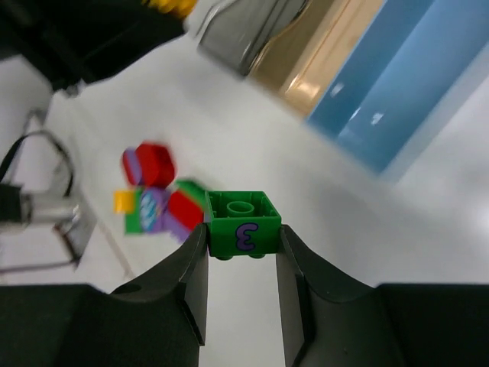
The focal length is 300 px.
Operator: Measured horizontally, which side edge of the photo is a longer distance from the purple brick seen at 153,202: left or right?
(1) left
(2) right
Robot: 2
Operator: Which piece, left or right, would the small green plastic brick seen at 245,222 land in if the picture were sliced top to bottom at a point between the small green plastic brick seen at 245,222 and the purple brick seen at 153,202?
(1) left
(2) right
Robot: 2
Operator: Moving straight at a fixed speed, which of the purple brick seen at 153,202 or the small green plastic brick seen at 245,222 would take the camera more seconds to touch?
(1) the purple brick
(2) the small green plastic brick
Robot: 1
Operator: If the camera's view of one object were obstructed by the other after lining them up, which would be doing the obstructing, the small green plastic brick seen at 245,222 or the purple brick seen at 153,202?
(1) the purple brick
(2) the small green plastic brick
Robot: 2
